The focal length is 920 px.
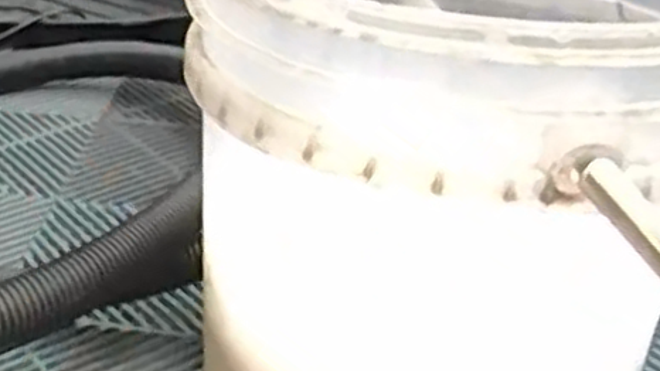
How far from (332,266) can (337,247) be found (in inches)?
0.48

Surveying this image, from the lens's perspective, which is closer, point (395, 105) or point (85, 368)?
point (395, 105)

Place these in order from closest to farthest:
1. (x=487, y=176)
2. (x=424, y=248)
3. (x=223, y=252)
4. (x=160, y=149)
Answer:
(x=487, y=176) → (x=424, y=248) → (x=223, y=252) → (x=160, y=149)

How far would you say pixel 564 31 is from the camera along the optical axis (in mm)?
387

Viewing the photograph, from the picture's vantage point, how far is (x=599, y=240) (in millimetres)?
433

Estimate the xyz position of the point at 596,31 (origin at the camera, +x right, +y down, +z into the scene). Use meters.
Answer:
(0.103, -0.060, 0.389)

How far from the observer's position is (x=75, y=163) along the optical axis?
1042 mm

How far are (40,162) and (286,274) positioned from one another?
607mm

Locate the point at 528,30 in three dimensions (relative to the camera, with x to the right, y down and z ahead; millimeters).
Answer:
(77, -61, 387)

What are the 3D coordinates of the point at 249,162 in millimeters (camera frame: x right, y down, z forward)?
(-47, -14, 543)

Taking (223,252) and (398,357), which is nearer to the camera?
(398,357)

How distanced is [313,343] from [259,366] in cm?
4.3

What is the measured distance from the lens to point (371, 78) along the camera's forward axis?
1.373 feet

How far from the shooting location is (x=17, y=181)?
3.231ft

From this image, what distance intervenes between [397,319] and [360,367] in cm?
4.0

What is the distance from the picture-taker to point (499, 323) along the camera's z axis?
0.470 meters

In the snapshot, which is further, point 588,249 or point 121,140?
point 121,140

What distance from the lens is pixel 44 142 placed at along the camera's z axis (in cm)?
108.3

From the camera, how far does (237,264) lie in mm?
554

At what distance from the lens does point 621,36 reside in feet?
1.300

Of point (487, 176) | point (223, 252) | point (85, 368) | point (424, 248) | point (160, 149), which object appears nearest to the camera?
point (487, 176)

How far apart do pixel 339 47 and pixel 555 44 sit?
88 millimetres

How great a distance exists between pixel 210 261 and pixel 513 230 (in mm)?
206
